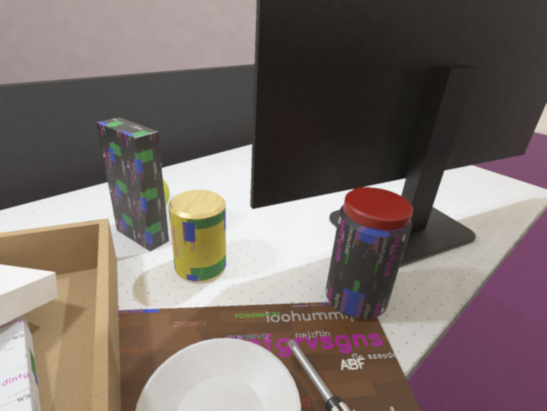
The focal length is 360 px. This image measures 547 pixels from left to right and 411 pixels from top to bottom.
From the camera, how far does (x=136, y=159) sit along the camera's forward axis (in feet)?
1.549

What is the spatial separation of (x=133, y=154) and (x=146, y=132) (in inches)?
1.33

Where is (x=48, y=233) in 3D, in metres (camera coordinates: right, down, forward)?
(-0.285, 0.036, 0.454)

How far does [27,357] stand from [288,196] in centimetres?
33.1

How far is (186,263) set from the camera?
1.561 feet

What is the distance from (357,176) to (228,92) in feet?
1.736

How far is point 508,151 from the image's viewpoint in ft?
2.248

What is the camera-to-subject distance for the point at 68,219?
1.995 feet

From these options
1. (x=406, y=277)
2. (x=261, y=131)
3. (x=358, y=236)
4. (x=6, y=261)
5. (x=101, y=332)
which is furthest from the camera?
(x=406, y=277)

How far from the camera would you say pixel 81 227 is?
1.527 feet

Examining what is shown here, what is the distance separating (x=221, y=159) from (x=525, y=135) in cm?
63.7

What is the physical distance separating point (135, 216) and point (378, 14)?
420 millimetres

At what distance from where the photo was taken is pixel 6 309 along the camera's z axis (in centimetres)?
35.1

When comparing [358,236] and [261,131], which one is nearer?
[358,236]

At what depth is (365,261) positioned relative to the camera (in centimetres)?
40.1

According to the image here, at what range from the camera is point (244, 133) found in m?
1.023

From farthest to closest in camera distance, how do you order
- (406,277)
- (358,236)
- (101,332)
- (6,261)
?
(406,277), (6,261), (358,236), (101,332)

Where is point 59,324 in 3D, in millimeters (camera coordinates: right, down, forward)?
(-249, 138, 416)

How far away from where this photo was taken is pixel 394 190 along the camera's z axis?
783mm

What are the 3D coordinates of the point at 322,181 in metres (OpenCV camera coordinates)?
(0.068, -0.034, 0.500)

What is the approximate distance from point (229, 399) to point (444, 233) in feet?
1.509

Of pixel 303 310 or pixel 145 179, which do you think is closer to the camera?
pixel 303 310

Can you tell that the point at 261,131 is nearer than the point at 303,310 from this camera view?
Yes
